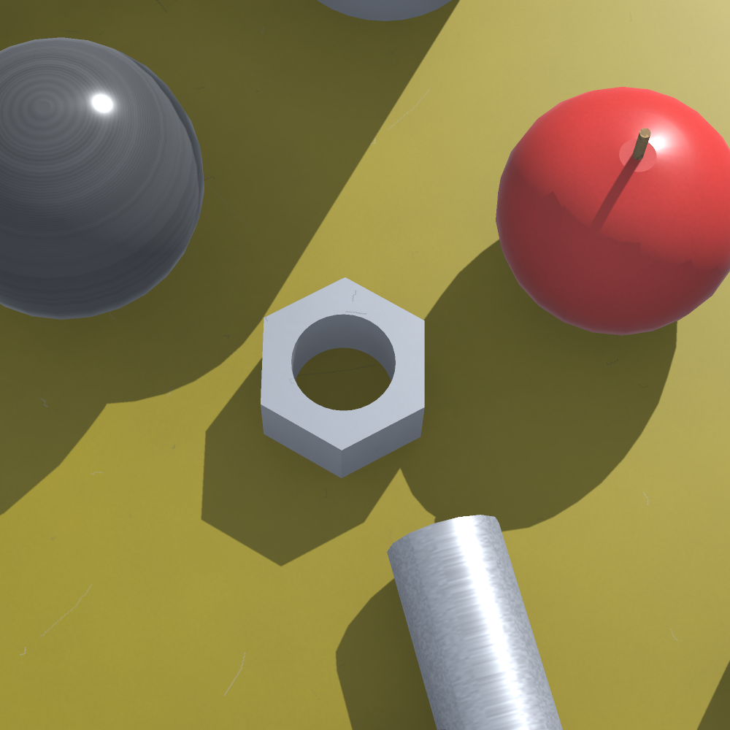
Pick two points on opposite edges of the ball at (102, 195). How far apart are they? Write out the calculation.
Physical size: about 6.2 cm
Edge pixels: (102, 45), (102, 313)
Size in pixels = 313 - 45 = 268 px
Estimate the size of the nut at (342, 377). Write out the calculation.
Physical size: about 4.8 cm
Edge pixels: (342, 278), (342, 477)
Size in pixels = 477 - 278 = 199 px
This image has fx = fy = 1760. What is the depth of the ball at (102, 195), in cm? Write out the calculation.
Depth = focal length * physical size / size in pixels = 1760 * 6.2 / 268 = 40.7 cm
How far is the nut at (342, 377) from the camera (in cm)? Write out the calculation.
Depth = focal length * physical size / size in pixels = 1760 * 4.8 / 199 = 42.5 cm
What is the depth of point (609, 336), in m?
0.44
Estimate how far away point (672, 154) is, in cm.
40.2
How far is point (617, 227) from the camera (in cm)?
39.8
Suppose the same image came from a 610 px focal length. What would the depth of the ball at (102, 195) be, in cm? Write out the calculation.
Depth = focal length * physical size / size in pixels = 610 * 6.2 / 268 = 14.1 cm
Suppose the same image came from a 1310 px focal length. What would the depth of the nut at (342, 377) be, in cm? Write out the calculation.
Depth = focal length * physical size / size in pixels = 1310 * 4.8 / 199 = 31.6 cm
